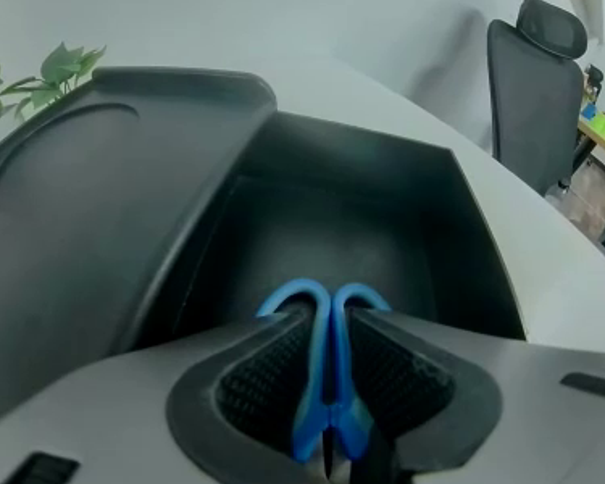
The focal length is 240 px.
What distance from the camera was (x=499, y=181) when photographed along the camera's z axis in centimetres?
20.4

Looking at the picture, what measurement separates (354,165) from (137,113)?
0.421 ft

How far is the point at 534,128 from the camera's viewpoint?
0.418 metres

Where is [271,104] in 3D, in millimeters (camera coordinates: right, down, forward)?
(-17, -71, 113)

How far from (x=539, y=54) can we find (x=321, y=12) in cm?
59.2

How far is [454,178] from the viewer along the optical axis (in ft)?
0.390

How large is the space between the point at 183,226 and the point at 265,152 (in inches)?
3.64

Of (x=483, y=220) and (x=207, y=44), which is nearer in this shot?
(x=483, y=220)

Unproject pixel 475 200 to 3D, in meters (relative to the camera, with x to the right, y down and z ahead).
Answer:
(0.083, -0.017, 0.100)

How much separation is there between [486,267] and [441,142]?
0.208 m

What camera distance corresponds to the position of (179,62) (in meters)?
0.279

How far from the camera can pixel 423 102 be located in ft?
2.018

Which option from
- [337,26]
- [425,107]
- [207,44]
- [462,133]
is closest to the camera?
[207,44]

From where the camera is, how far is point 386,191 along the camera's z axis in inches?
6.14

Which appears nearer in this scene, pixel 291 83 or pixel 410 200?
pixel 410 200

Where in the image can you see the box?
[346,205]

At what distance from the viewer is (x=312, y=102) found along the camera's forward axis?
0.269 meters

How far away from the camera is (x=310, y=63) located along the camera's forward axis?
13.81 inches
